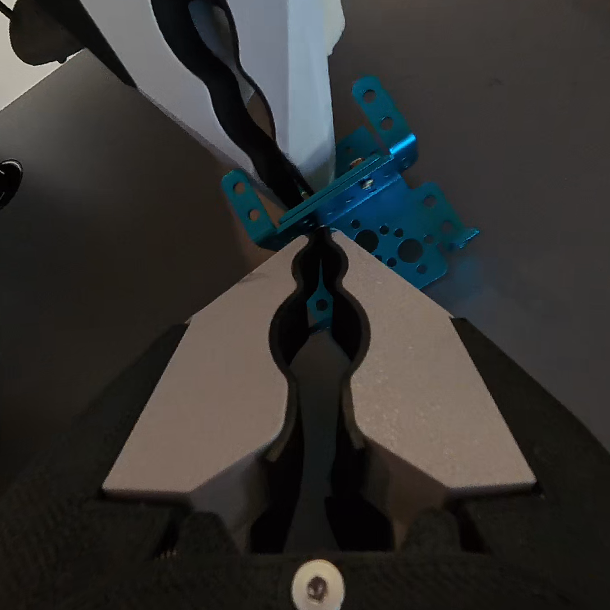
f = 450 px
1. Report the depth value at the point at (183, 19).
132 millimeters
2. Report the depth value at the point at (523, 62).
157 millimeters
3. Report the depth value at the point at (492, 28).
167 millimeters
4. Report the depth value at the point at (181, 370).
86 millimeters
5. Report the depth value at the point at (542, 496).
64 millimeters
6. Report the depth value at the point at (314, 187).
142 millimeters
